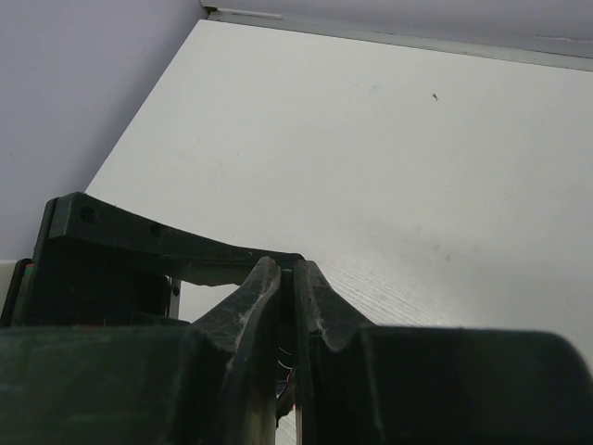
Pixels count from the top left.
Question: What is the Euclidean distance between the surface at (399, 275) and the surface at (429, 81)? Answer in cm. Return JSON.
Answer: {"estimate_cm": 26.3}

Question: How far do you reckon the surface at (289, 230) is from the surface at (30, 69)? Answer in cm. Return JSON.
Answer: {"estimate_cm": 48.9}

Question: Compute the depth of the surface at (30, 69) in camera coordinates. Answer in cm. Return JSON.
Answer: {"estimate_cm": 56.8}

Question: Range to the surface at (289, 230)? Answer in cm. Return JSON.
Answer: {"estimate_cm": 48.0}

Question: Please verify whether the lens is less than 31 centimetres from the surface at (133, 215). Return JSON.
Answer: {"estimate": true}

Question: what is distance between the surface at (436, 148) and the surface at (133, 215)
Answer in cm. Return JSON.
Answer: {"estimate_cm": 37.6}

